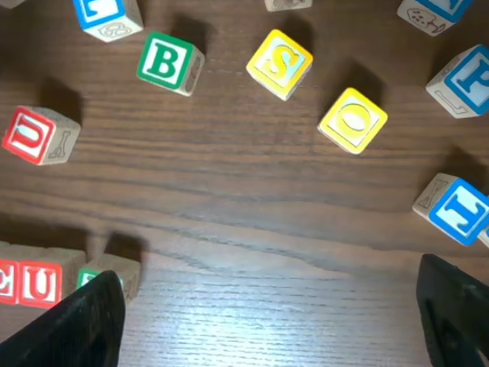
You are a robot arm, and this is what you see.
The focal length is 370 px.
1. Horizontal direction for moving the yellow cube near 279,65 to the red-lettered wooden cube near 42,133? (left/right)
A. right
B. left
B.
2. On screen, must the yellow cube near 279,65 move down or up to reach the red-lettered wooden cube near 42,133?
A. up
B. down
B.
3. Would the fingertips undershoot the level of the red-lettered wooden cube near 42,133 were the gripper moved 0.08 metres forward along its axis?
A. Yes
B. No
A.
